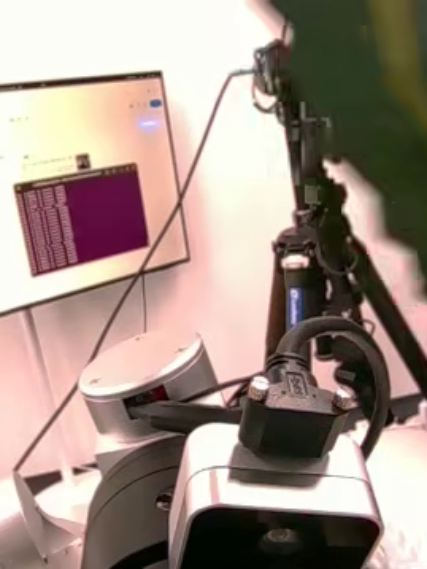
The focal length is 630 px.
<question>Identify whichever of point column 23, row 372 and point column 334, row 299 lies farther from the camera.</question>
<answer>Point column 23, row 372.</answer>
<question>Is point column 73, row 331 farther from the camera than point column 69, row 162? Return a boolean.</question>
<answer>True</answer>
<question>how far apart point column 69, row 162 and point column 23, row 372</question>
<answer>0.83 m.</answer>
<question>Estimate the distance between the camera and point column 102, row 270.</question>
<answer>2.01 m.</answer>
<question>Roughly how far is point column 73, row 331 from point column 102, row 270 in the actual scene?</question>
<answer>0.32 m.</answer>
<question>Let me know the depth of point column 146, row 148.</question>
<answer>2.04 m.</answer>
